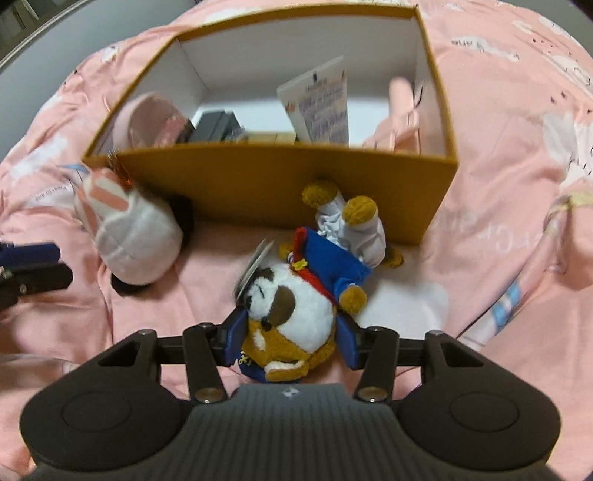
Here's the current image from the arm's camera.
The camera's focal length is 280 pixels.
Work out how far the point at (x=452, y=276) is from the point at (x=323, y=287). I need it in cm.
11.3 cm or so.

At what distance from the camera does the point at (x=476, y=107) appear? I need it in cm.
Estimated at 20.7 cm.

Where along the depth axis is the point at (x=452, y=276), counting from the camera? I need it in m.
The camera is 0.182 m from the point at (x=452, y=276).

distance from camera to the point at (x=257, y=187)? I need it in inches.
7.2 in from the camera.

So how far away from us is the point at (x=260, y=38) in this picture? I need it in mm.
It's 253 mm away.

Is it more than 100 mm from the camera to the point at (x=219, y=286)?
Yep

